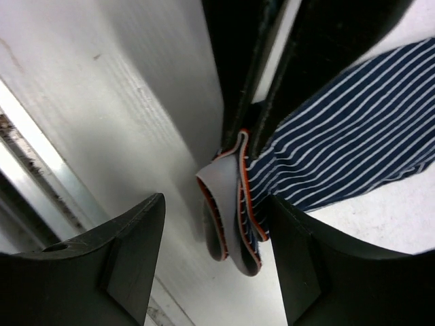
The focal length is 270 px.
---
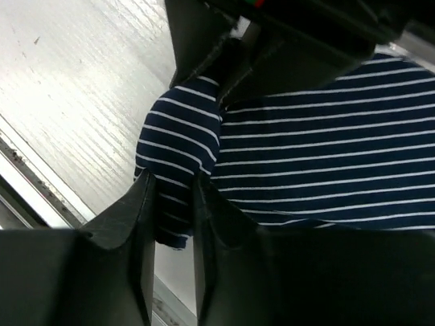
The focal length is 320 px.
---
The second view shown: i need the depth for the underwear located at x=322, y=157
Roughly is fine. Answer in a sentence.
The image puts the underwear located at x=322, y=157 at a depth of 6 in.
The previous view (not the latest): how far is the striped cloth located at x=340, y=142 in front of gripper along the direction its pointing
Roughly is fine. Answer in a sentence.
The approach-axis offset between the TCP and the striped cloth located at x=340, y=142 is 2 in.
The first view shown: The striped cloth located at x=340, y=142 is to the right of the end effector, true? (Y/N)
Y
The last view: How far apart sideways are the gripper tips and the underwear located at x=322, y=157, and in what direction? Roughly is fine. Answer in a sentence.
Measured left/right from the fingertips, the underwear located at x=322, y=157 sits 3 in to the right.
